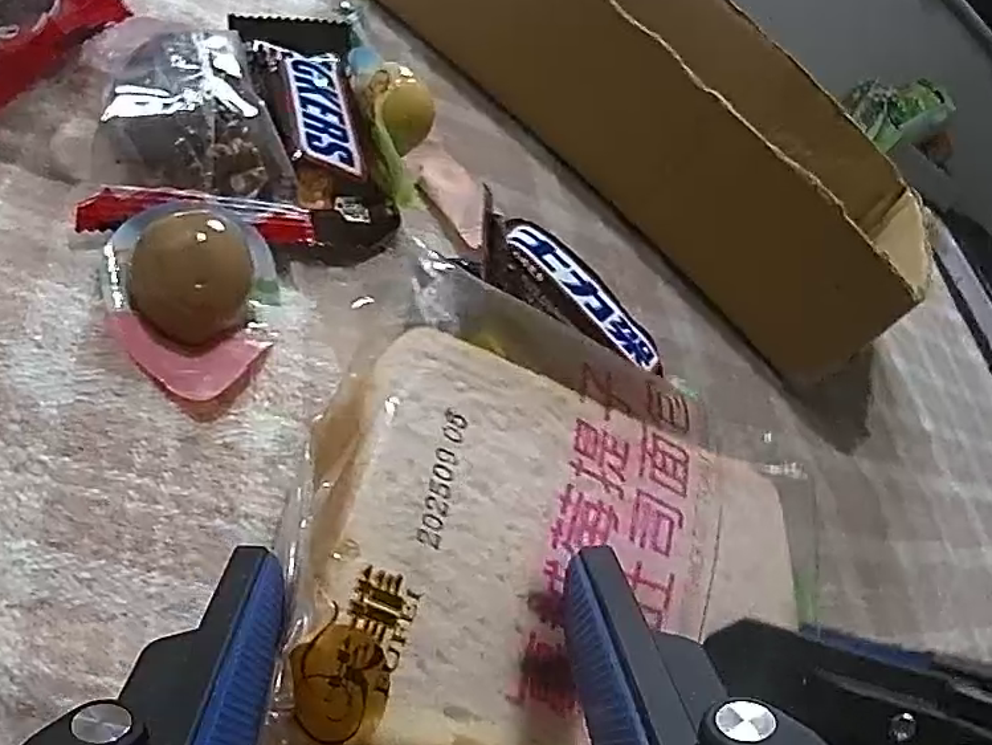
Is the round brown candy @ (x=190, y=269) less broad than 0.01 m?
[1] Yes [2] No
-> 2
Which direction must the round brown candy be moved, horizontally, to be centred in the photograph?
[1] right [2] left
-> 1
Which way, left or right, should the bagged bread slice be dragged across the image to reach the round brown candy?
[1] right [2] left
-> 2
